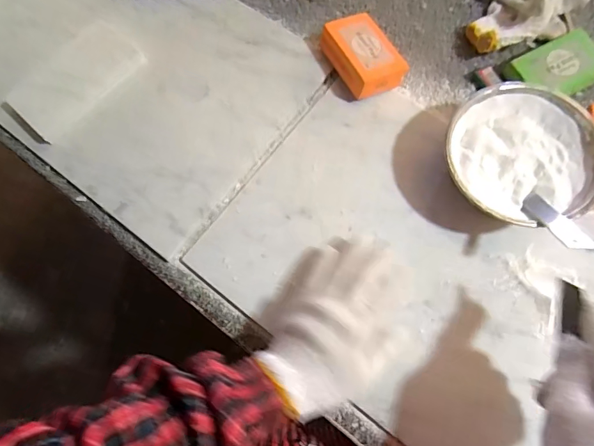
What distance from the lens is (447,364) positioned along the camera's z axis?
414 mm

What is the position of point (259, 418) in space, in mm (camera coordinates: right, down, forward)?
(-29, 148, 310)

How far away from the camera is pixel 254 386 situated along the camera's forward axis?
0.33m

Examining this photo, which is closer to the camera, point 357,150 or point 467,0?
point 357,150

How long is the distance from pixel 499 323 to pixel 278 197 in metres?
0.26

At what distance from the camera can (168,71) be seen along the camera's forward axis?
48.4 cm

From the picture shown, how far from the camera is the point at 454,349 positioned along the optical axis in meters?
0.42

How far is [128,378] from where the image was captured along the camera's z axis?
32.1 centimetres

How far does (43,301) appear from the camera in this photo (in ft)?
4.12

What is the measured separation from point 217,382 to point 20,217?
4.471ft

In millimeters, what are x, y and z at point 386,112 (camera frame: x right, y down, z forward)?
(101, -126, 498)

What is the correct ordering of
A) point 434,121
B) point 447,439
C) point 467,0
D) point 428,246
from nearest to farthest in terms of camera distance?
point 447,439
point 428,246
point 434,121
point 467,0

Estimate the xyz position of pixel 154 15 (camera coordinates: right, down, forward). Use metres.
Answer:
(-0.180, -0.259, 0.525)

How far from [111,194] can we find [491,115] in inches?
16.23

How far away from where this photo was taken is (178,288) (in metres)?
0.44

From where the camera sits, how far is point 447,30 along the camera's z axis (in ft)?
1.80

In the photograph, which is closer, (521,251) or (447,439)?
(447,439)

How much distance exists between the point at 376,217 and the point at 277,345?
0.574 feet

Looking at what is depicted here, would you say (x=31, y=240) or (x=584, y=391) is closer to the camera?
(x=584, y=391)

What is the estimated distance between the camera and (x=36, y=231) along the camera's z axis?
1.32 metres

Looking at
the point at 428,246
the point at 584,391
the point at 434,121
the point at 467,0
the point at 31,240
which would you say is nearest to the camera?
the point at 584,391

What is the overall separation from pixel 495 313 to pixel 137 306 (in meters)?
1.07

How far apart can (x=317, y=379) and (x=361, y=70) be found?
0.33 m
